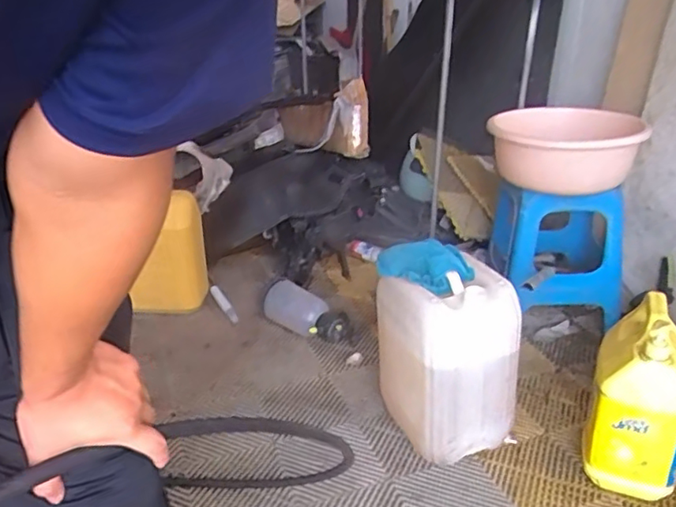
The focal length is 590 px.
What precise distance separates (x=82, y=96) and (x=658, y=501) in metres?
1.334

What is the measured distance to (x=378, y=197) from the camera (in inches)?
93.73

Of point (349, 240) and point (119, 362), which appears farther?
point (349, 240)

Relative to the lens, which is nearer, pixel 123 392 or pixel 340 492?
pixel 123 392

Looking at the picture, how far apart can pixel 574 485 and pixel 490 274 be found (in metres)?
0.488

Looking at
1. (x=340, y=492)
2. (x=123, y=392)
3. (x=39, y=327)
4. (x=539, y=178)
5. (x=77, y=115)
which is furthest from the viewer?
(x=539, y=178)

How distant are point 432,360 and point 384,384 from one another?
0.303 m

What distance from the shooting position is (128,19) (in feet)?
0.891

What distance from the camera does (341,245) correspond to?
7.230 feet

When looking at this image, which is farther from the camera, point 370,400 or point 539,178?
point 539,178

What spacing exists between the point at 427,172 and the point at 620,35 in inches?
30.72

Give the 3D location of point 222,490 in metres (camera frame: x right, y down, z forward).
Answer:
(-0.240, 0.491, 1.227)

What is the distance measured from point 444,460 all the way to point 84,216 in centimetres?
107.8

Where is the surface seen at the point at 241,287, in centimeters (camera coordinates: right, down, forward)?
(-36.5, 13.0, 223.5)

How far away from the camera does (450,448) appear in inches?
49.03

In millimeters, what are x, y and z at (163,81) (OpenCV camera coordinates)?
(-88, -87, 299)

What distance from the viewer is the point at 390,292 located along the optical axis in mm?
1253

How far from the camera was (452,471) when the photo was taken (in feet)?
4.239

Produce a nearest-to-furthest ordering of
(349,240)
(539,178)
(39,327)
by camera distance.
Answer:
(39,327) → (539,178) → (349,240)

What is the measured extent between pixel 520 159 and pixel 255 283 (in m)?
1.070

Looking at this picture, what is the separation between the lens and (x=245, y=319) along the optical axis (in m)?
1.916

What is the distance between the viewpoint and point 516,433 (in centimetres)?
142.4

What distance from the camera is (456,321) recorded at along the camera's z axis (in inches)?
45.54
